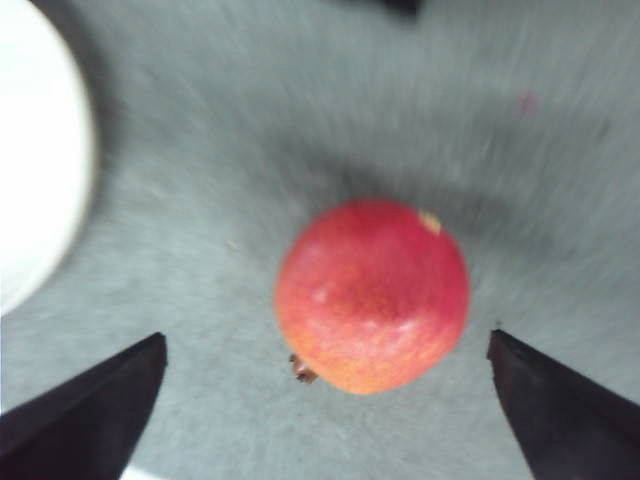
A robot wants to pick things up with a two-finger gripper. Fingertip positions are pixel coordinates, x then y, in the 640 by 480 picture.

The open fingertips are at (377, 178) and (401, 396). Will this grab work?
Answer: Yes

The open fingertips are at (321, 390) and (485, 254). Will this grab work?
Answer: Yes

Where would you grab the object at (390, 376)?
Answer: [[277, 241], [473, 344]]

